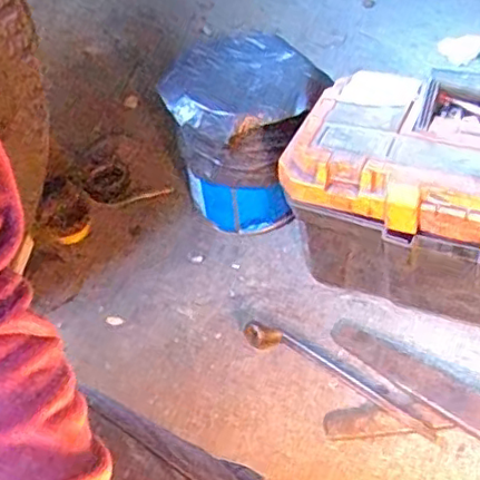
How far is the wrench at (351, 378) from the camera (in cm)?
73.6
